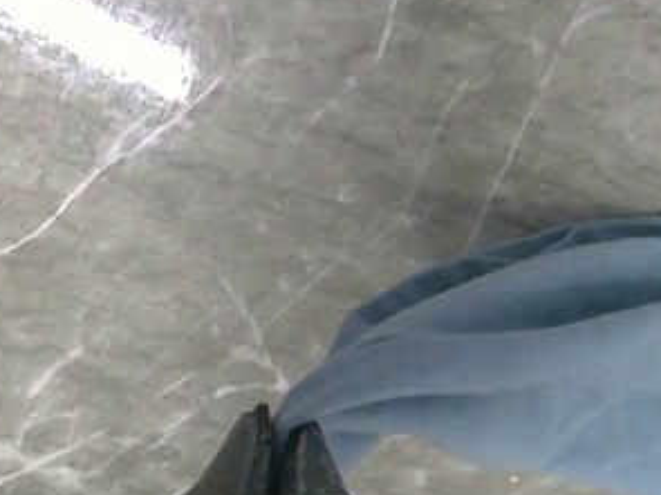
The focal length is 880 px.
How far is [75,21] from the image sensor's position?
0.235 m

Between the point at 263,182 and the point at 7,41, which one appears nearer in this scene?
the point at 7,41

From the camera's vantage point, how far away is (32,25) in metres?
0.235

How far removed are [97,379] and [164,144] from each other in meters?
0.085

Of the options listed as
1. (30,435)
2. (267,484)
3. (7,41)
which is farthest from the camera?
(30,435)

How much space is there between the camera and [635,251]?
0.252m

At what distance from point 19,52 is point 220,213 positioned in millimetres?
70

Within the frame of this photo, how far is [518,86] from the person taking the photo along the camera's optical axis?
0.250 meters

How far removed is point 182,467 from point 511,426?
0.114 meters

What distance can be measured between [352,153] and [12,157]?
0.097m

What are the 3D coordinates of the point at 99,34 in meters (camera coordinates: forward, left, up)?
(0.237, 0.061, 0.056)

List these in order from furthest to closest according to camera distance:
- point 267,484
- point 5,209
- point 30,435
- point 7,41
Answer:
point 30,435 > point 5,209 > point 7,41 > point 267,484

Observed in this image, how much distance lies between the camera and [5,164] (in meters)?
0.251

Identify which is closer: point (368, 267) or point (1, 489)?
point (368, 267)

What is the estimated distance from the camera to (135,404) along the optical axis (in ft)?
0.947

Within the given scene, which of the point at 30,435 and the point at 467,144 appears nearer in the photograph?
the point at 467,144

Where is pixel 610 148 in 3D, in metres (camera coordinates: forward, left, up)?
(0.260, -0.081, 0.028)

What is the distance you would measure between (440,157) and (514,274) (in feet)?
0.139

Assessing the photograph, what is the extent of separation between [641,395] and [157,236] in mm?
159

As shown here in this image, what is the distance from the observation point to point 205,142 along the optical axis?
251 mm

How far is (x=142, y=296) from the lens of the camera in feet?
0.891

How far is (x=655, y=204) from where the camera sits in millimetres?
268

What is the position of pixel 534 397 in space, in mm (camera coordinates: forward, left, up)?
(267, -63, -46)
